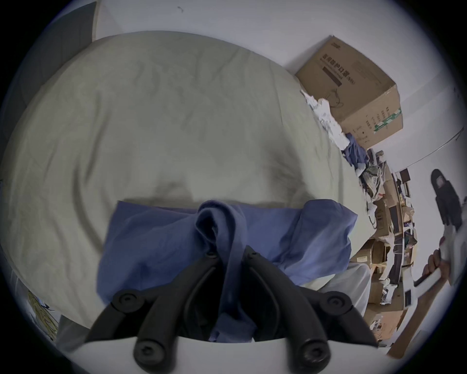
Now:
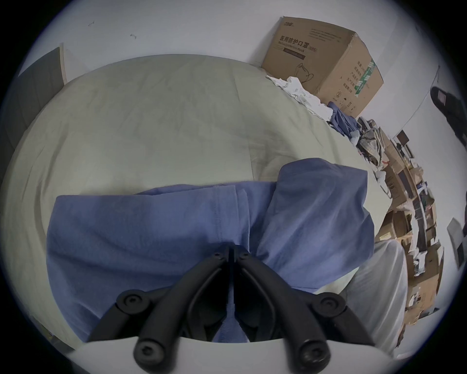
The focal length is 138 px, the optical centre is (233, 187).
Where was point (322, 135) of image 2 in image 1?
[334, 167]
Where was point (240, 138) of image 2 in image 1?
[281, 166]
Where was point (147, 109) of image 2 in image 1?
[207, 112]
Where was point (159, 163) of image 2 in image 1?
[227, 178]
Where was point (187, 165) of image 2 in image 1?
[247, 184]
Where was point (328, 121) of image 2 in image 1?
[342, 150]
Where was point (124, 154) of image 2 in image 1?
[193, 160]
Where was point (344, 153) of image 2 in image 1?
[346, 184]
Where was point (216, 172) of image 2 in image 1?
[265, 194]
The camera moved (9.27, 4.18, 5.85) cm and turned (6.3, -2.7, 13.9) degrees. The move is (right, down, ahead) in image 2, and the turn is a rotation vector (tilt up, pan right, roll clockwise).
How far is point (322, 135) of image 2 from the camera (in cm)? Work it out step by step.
Match in image 1: (334, 167)
Lens distortion: too large to triangulate
Estimated depth ≈ 35.4 cm
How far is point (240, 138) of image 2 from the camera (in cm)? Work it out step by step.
Match in image 1: (281, 166)
Lens distortion: small
Corrected for the turn = (281, 166) rotated by (-6.3, 2.7, -13.9) degrees = (283, 169)
Parallax in x = 283 − 240 = 43 px
Pixels from centre = 283 − 233 = 50 px
Depth = (focal length × move right − pixels from centre × move ahead) ÷ parallax = (138 × 9.27 − 50 × 5.85) ÷ 43 = (1279.26 − 292.5) ÷ 43 = 986.76 ÷ 43 = 22.9 cm
